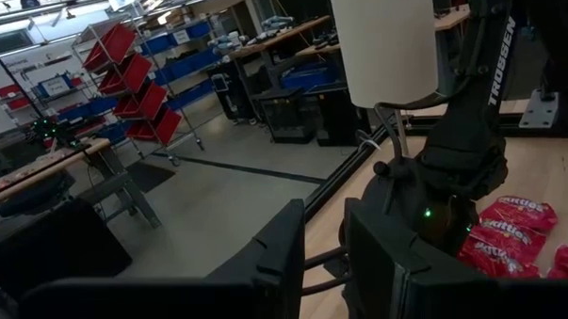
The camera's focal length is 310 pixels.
What's the distance from my viewpoint to point column 299, row 84? (Unit: centimeters)
334.4 centimetres
Which sits in front relative to the camera, point column 414, row 17 or point column 425, row 299?
point column 425, row 299
Guess how far point column 390, row 81 is from the lens. (Unit: centimeters)
49.0 centimetres
Looking at this photo, what's the depth of point column 346, row 183? (Unit: centimeters)
66.5 centimetres
Tell me how far into the scene point column 425, row 79 sits, measured from the camera. (Unit: centimeters)
49.3 centimetres
How far is point column 425, row 299 from point column 414, row 17? (Unit: centimeters)
49.8 centimetres
What is the depth value of point column 548, row 48? (Unit: centimeters)
43.4 centimetres
